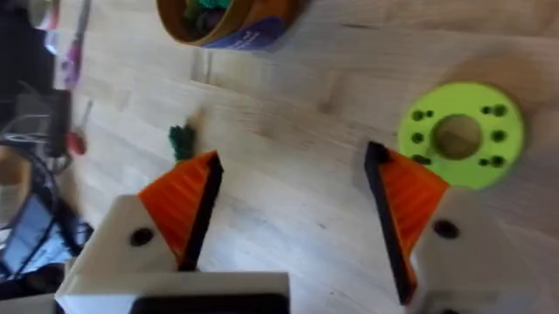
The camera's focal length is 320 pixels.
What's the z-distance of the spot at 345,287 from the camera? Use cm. Estimated at 34.4 cm.
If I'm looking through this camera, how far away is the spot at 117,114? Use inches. I'd estimate 25.0 in.
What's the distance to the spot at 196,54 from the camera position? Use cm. Around 48.7 cm.
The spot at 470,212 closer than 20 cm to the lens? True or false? True.
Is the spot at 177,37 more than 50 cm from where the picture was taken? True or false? False.
